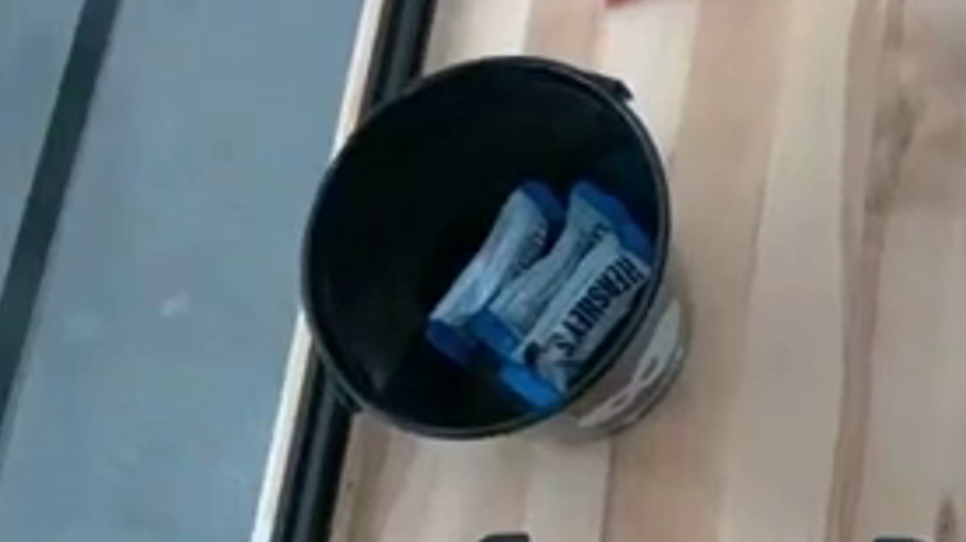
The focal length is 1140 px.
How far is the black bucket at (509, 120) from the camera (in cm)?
49.1
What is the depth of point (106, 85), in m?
1.762
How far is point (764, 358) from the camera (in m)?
0.495
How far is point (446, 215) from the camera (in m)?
0.503
